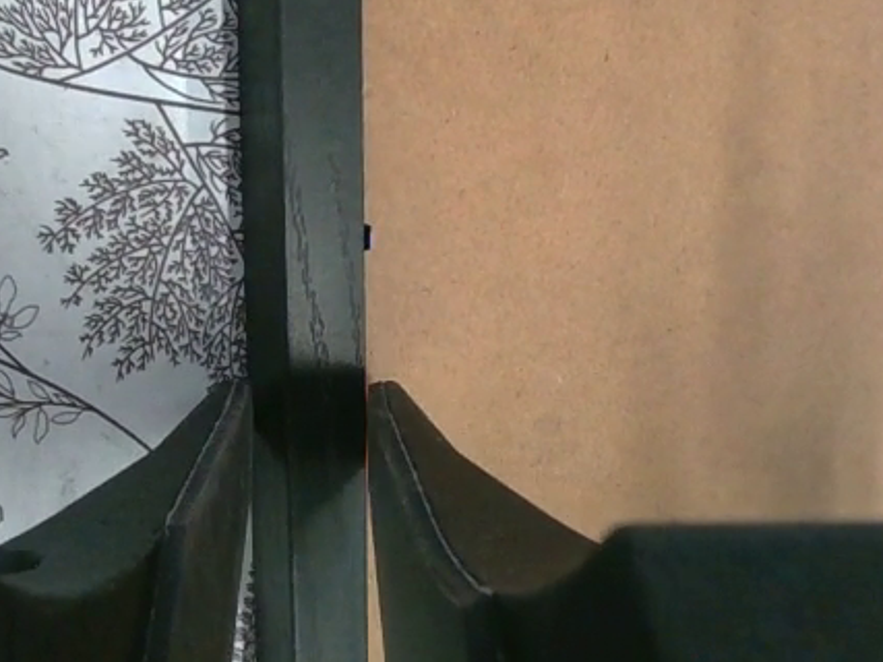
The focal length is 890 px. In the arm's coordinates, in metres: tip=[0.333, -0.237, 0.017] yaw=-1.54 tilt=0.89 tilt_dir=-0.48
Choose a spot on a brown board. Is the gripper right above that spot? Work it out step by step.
Brown board: at (778, 40)
Going straight down, the gripper lands at: (309, 390)
Offset right in the image ≈ 0.123 m
Offset up in the image ≈ 0.066 m
Image right, in the arm's axes = (cos(yaw), sin(yaw)) = (cos(-1.54), sin(-1.54)) = (0.031, -1.000)
Image up, in the arm's axes = (-sin(yaw), cos(yaw)) = (1.000, 0.031)
Move = offset right × image right + offset up × image up = 0.123 × (0.031, -1.000) + 0.066 × (1.000, 0.031) = (0.070, -0.121) m
Goal = tip + move = (0.333, -0.237) + (0.070, -0.121) = (0.403, -0.358) m
Distance to move = √(0.070² + (-0.121)²) = 0.140 m
Lined up (within 0.02 m)? 0.140 ≥ 0.02, so no
